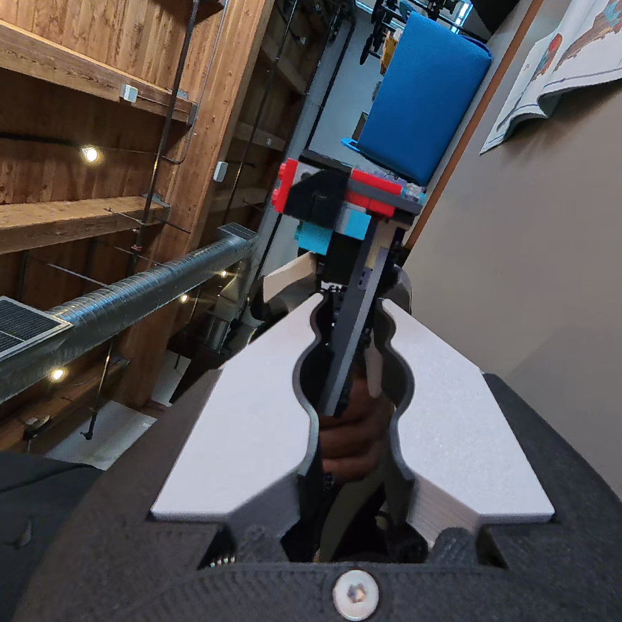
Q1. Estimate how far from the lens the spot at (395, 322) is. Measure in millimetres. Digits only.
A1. 113

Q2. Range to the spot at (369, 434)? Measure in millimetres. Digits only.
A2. 213

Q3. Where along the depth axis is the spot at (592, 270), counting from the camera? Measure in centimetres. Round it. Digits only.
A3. 16

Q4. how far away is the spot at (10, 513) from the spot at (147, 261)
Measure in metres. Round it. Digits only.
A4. 5.21

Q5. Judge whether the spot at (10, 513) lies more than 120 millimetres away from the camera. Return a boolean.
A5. True

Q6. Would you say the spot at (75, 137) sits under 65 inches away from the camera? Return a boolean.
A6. False

